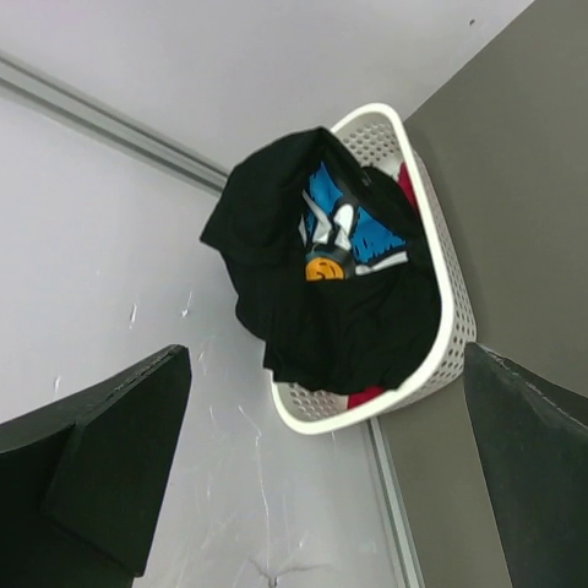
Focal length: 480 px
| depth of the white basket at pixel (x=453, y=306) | 390 millimetres |
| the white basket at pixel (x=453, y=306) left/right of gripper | right |
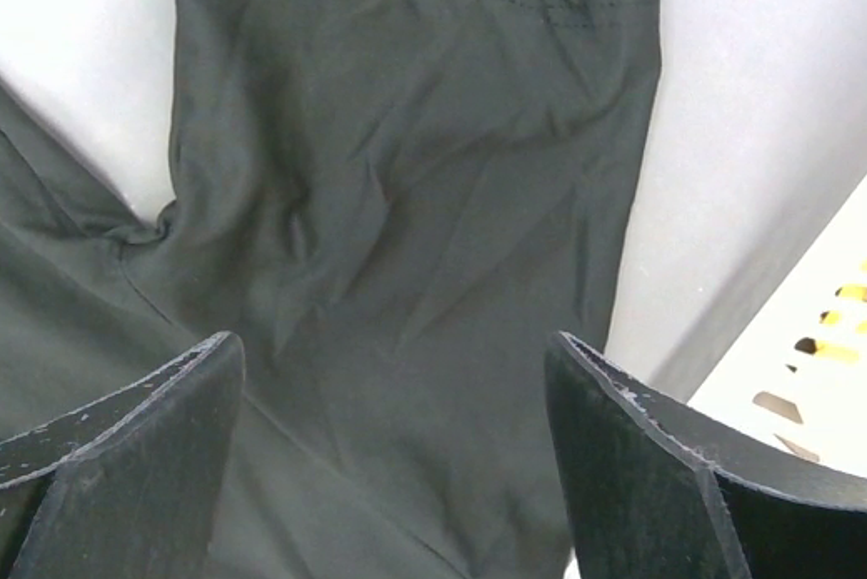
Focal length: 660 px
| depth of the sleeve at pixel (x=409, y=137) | 214 millimetres |
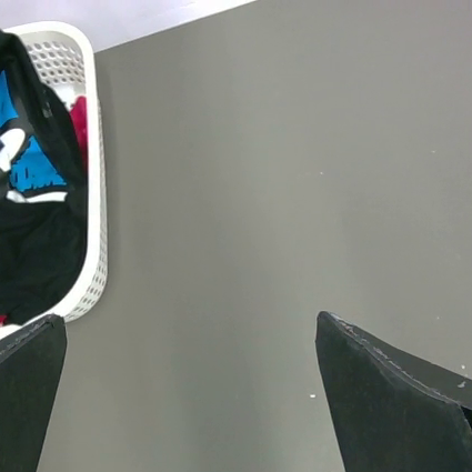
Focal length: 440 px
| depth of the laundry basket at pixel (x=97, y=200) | 400 millimetres |
